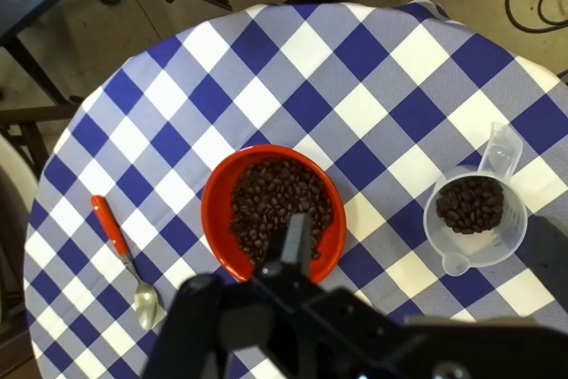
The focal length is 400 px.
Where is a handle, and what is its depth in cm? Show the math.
Position in the image: (104, 215)
Endpoints: (95, 195), (123, 255)
Size in the image = √((123 − 95)² + (255 − 195)²) = 66 px
Physical size ≈ 9.0 cm
Depth = focal length × physical size / size in the image = 400 × 9.0 / 66 = 54.5 cm
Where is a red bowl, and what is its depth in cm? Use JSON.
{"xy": [234, 261], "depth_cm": 46.4}
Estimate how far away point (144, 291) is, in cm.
56.0
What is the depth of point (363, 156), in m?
0.445
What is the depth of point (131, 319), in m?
0.589
